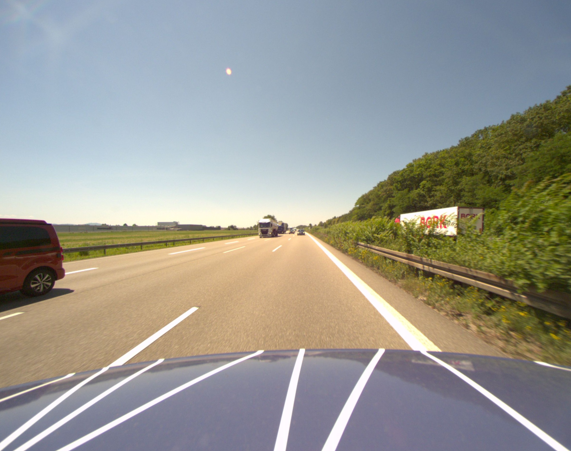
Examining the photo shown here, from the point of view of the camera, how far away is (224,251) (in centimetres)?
1923

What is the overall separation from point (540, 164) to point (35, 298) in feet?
148

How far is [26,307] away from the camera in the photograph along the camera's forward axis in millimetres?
6009

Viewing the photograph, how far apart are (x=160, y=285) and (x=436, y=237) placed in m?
8.70

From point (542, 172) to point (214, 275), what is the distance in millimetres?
45493

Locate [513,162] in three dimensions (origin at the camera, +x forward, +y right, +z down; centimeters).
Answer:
(3607, 3740, -1031)

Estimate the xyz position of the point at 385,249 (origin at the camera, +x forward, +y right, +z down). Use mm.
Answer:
(9314, 4122, 993)

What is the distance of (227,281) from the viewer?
789 cm

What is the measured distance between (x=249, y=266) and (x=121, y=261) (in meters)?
9.21

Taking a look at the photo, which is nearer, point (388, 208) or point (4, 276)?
point (4, 276)

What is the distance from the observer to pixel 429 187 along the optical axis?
209ft

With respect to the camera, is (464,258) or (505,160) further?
(505,160)

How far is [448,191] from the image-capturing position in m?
51.8

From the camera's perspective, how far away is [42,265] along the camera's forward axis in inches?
259

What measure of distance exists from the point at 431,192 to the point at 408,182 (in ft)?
23.5

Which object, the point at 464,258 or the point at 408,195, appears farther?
the point at 408,195

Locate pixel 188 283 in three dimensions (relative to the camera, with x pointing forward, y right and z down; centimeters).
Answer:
(784, -312, 189)

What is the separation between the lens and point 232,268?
1040 cm

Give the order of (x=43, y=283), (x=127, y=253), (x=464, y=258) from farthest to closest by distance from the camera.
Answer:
(x=127, y=253) → (x=43, y=283) → (x=464, y=258)

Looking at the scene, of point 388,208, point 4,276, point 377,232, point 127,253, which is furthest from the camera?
point 388,208

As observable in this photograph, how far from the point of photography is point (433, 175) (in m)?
66.8

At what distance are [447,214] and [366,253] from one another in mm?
18716

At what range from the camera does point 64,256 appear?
282 inches
